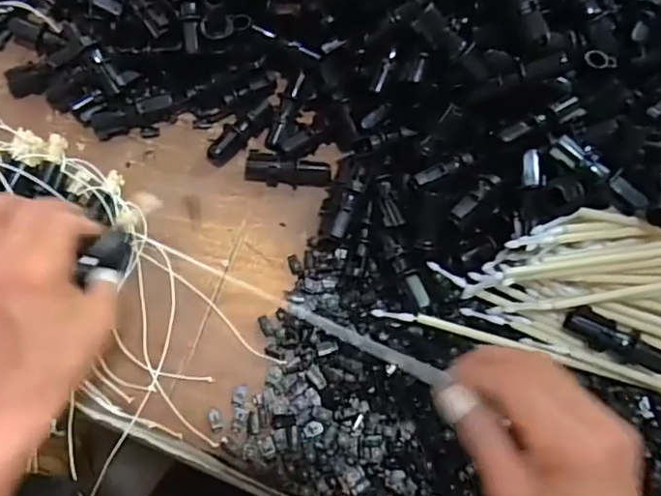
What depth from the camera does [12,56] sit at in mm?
468

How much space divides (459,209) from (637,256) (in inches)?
4.65

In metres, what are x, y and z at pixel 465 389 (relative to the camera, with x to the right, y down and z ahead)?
(0.069, 0.074, 0.325)

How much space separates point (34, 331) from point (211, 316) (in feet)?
0.483

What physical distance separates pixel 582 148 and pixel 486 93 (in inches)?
2.84

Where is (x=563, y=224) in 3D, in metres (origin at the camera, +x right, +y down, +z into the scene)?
(0.152, -0.016, 0.408)

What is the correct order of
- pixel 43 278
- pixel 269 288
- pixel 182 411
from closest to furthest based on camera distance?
1. pixel 43 278
2. pixel 182 411
3. pixel 269 288

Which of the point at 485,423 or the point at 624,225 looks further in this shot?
the point at 624,225

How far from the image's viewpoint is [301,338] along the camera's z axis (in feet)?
1.390

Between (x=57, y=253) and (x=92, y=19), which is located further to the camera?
(x=92, y=19)

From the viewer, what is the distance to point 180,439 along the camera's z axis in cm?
39.1

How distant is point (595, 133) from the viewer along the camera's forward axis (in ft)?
1.345

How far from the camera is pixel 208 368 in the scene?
1.346 feet

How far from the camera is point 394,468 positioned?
0.401 metres

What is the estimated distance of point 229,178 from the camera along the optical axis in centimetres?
46.5

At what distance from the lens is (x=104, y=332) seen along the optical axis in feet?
1.047

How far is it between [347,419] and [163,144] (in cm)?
25.7

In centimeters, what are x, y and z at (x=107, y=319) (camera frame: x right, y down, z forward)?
(-12.7, 4.1, 32.3)

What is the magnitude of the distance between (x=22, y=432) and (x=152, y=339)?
0.130 meters

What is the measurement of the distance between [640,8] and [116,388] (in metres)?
0.462

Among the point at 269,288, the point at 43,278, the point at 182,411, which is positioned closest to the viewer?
the point at 43,278

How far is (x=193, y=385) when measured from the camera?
405 millimetres

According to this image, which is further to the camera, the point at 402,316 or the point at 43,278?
the point at 402,316
